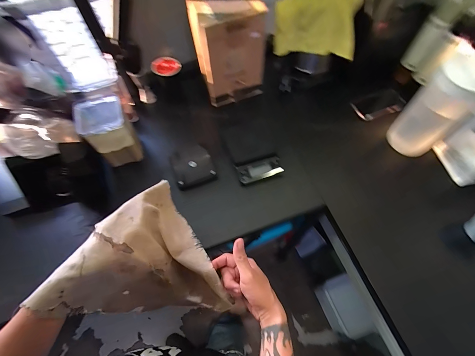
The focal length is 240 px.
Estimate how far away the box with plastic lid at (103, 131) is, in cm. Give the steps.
Opposite edges: (87, 98), (121, 166)
True size ~ 20.6 cm
Apparent size = sqrt((121 - 87)**2 + (166 - 98)**2) = 76 px
Distance = focal length * true size / apparent size = 240 * 20.6 / 76 = 65.1 cm
